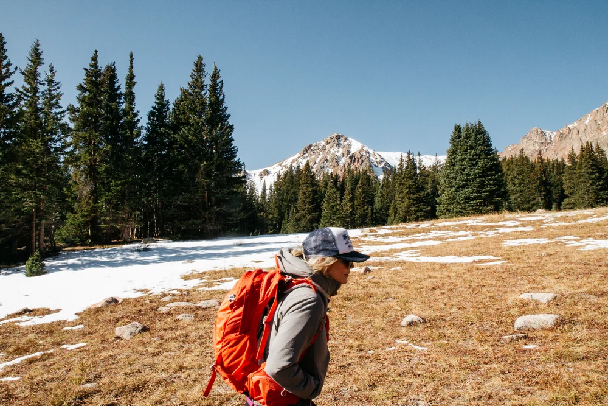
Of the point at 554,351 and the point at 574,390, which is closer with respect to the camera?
the point at 574,390

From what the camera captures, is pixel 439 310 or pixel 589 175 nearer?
pixel 439 310

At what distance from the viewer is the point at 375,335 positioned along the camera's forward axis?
20.7 feet

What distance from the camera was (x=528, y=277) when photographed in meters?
8.76

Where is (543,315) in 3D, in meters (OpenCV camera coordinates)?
(4.55, 2.13, 5.92)

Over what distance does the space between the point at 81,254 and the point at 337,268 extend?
72.3ft

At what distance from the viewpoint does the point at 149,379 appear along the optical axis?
17.0ft

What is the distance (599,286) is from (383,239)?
523 inches

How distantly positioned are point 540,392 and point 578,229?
1605 centimetres

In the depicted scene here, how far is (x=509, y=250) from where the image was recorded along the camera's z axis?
42.3 feet

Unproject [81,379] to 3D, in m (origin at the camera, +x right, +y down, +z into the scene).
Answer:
(-3.73, 2.95, 5.22)

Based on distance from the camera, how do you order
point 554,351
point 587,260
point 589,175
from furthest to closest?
1. point 589,175
2. point 587,260
3. point 554,351

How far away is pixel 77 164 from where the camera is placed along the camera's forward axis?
2470 centimetres

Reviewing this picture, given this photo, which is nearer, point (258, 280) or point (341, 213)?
point (258, 280)

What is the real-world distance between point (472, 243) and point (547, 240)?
9.83ft

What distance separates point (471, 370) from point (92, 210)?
28.6 metres

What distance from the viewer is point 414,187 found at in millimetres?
56031

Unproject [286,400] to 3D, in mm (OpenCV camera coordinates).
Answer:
(-115, 1265, 1995)

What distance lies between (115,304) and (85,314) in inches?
33.4

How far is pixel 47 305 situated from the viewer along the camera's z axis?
1015 centimetres

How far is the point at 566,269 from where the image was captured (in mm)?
9000

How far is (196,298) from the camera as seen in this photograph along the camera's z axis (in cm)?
991

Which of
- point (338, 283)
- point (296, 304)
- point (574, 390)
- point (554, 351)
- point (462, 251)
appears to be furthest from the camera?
point (462, 251)
